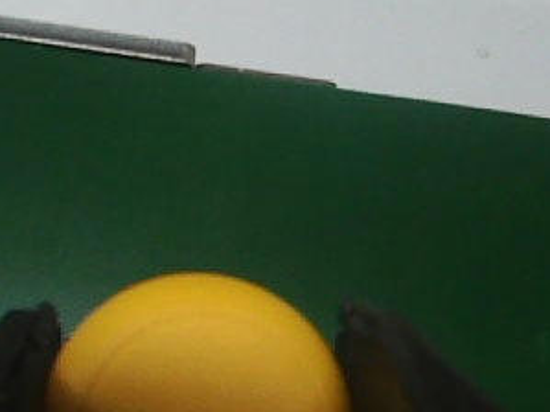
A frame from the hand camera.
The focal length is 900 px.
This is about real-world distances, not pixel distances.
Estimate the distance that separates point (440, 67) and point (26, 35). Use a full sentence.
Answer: The segment joining point (440, 67) and point (26, 35) has a length of 14.5 centimetres.
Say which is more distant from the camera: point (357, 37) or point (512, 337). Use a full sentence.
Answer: Ranking point (357, 37) and point (512, 337) by depth, the farther comes out as point (357, 37).
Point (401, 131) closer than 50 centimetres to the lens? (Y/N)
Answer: Y.
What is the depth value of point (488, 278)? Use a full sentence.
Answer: The distance from the camera to point (488, 278) is 19.9 centimetres.
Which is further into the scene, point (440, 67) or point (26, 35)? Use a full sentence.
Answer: Out of point (440, 67) and point (26, 35), the one further from the camera is point (440, 67).
